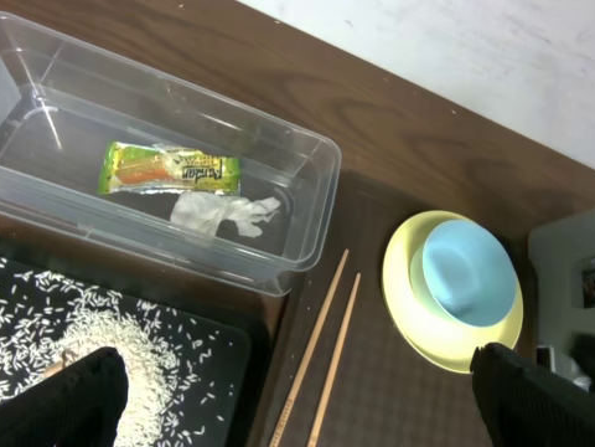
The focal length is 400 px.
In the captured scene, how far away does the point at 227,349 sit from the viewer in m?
0.379

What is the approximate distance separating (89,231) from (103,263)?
34mm

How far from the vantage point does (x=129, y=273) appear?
0.377 m

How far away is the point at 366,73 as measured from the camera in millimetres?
569

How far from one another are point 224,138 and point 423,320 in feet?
0.960

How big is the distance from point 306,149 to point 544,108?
15.59 inches

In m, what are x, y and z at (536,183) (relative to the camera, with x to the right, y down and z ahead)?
(0.352, -0.059, 0.591)

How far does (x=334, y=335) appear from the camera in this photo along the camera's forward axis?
413mm

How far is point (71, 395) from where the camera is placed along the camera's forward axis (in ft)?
0.268

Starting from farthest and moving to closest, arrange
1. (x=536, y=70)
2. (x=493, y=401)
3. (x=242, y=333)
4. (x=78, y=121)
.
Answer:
(x=536, y=70) > (x=78, y=121) > (x=242, y=333) > (x=493, y=401)

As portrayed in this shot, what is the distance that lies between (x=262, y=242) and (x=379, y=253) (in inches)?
5.50

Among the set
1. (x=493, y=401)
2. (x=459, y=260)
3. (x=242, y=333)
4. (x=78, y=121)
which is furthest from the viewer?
(x=459, y=260)

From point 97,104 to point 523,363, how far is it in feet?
1.434

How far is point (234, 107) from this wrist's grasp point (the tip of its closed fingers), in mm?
306

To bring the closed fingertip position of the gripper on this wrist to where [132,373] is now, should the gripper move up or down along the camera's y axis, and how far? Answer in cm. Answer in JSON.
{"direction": "down", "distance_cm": 9.6}

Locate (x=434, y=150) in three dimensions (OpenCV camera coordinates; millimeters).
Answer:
(188, -100, 553)

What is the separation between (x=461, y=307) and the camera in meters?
0.462

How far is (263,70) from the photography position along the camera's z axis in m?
0.518

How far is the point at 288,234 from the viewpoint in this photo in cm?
43.9

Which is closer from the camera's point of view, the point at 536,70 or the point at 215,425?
the point at 215,425

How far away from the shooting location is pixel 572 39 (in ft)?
1.559

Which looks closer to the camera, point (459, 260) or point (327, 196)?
point (327, 196)

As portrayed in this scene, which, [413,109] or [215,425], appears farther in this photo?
[413,109]

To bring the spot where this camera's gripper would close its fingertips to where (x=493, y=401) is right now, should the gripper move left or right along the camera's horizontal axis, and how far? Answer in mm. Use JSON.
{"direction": "right", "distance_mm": 47}

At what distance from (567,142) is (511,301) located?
1.071ft

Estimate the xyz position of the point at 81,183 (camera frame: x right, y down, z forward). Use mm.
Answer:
(-213, -40, 394)

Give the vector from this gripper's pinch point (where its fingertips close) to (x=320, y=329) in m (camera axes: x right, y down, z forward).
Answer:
(0.024, 0.074, 0.315)
